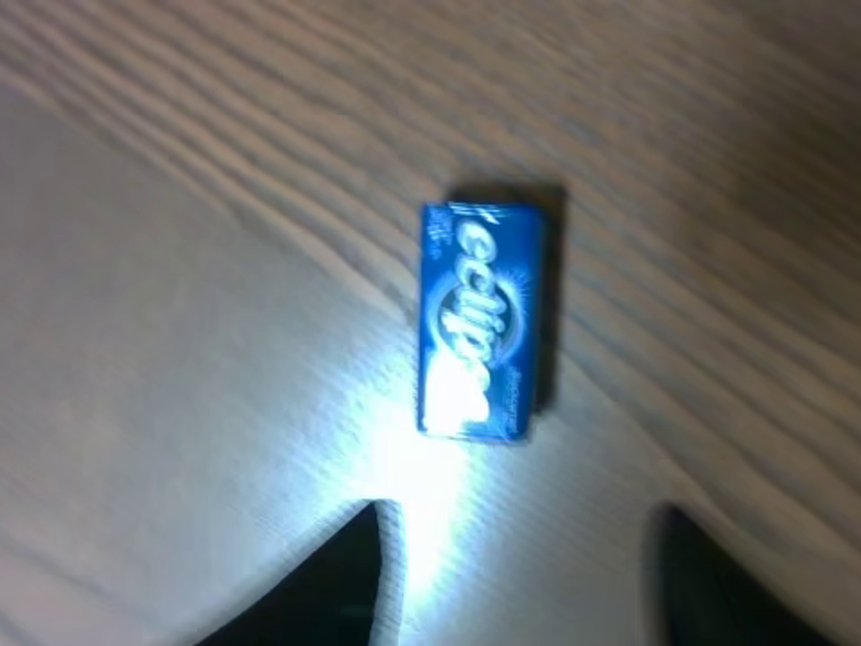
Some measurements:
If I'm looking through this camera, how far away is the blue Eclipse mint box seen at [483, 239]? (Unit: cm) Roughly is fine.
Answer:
Approximately 18 cm.
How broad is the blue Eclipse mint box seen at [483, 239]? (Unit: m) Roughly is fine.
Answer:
Just about 0.04 m.
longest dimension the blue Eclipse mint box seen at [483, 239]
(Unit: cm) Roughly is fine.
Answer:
Roughly 8 cm.
